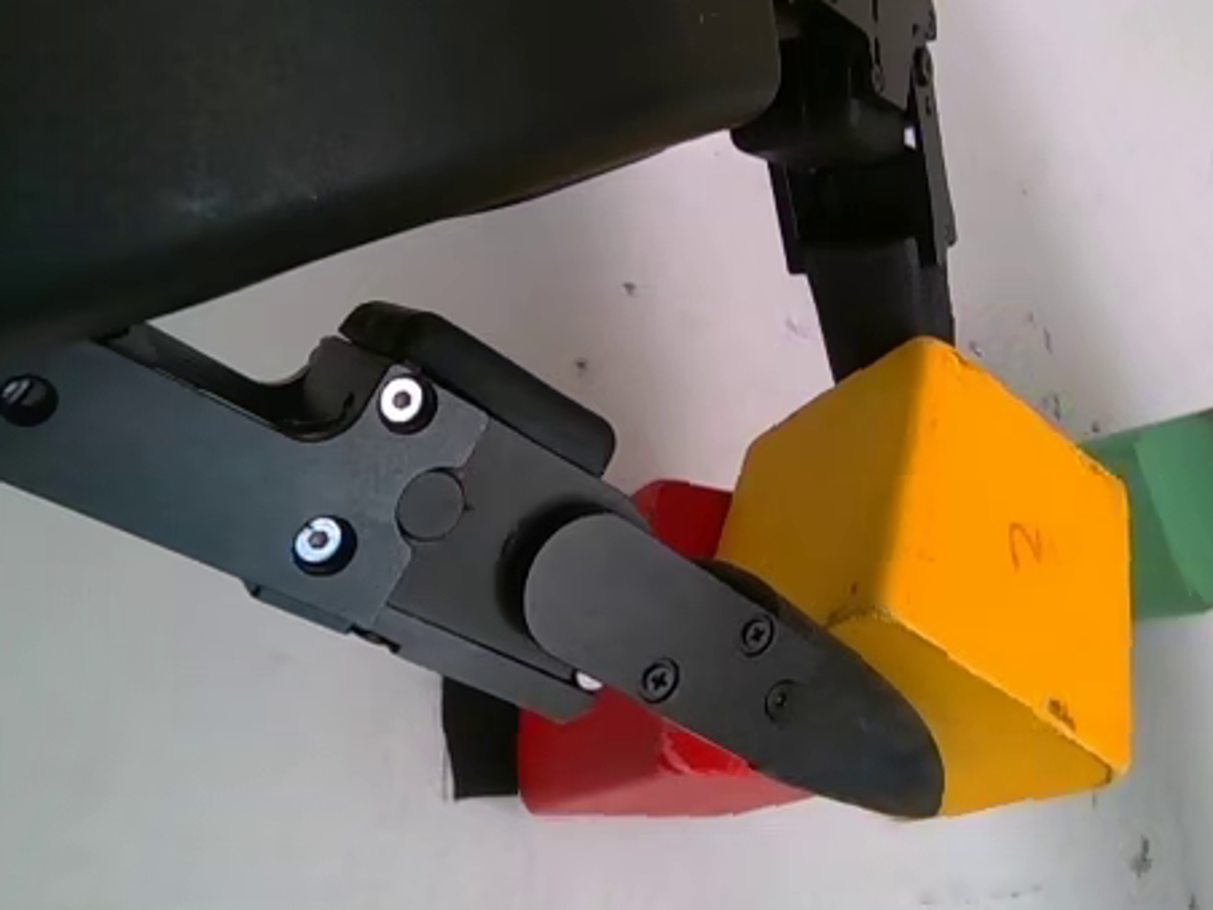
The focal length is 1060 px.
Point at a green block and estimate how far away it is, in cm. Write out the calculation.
Position in the image: (1200, 532)
Endpoints: (1157, 425), (1212, 607)
Size in pixels = sqrt((1212 - 1157)**2 + (607 - 425)**2) = 190 px
Actual size ~ 4.6 cm
Distance = focal length * actual size / size in pixels = 1060 * 4.6 / 190 = 25.7 cm
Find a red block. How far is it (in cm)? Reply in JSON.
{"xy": [621, 761], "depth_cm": 16.4}
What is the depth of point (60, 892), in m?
0.15
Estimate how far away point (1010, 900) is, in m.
0.25
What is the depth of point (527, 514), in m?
0.09
